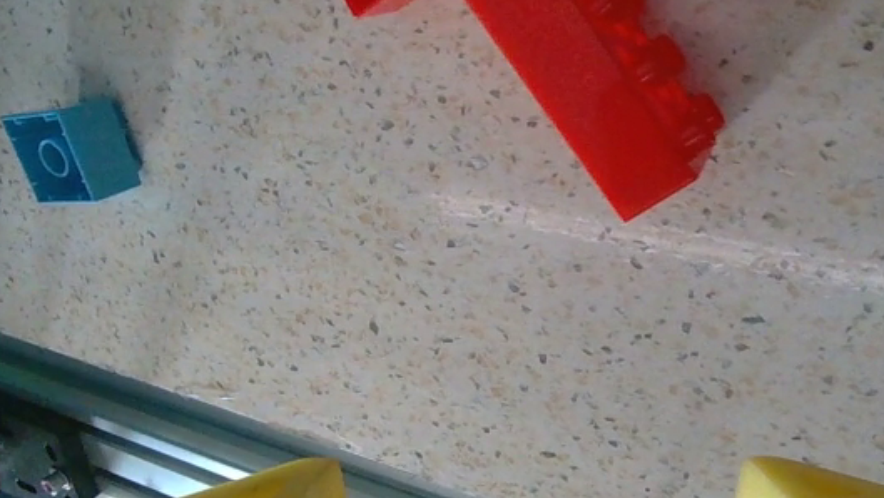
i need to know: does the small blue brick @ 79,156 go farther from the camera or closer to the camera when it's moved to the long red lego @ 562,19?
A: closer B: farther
A
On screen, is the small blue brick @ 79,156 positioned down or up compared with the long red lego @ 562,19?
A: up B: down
B
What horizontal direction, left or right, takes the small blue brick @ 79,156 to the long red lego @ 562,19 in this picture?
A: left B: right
B
